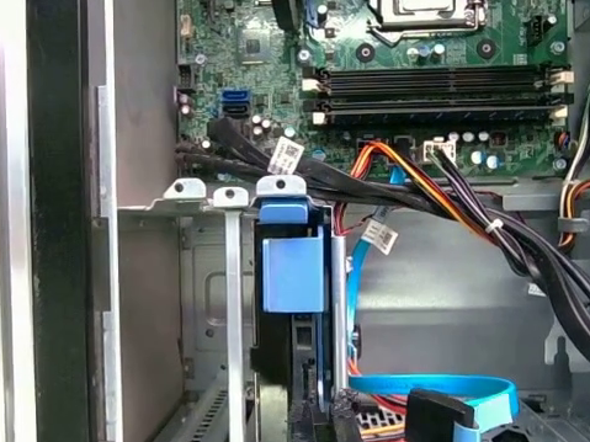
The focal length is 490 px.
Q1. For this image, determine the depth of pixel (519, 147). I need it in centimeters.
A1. 30.4 centimeters

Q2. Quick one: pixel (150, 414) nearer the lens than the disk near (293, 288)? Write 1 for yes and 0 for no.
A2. 0

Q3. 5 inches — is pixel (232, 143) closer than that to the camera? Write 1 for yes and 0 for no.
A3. 0

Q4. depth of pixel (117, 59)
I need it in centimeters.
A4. 22.2 centimeters

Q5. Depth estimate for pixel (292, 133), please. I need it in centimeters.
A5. 30.7 centimeters

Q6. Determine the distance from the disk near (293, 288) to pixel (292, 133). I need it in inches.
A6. 6.2 inches

